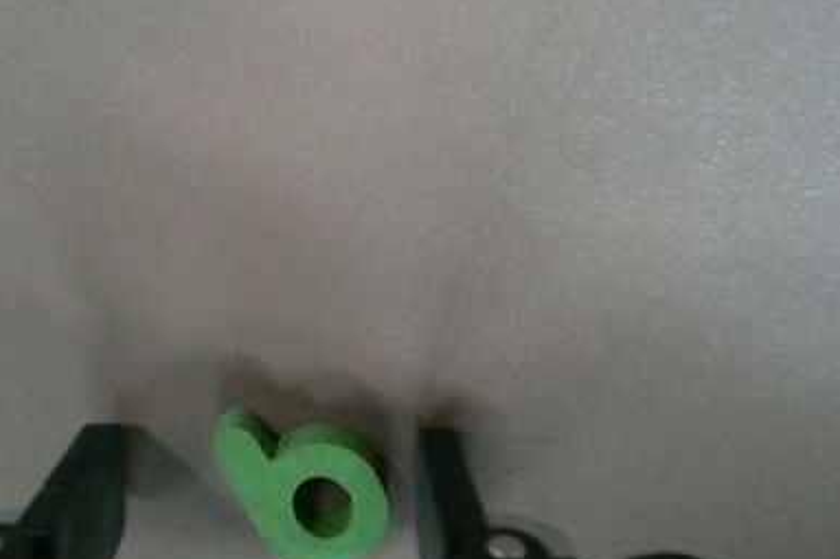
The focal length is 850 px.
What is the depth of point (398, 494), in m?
0.16
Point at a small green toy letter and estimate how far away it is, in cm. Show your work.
Pixel: (277, 476)
Edge pixels: (246, 512), (365, 441)
Size in pixels = sqrt((365 - 246)**2 + (512 - 441)**2) = 139 px
True size ~ 2.4 cm
Distance = focal length * true size / size in pixels = 850 * 2.4 / 139 = 14.7 cm
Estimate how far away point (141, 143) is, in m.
0.15
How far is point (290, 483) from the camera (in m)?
0.15
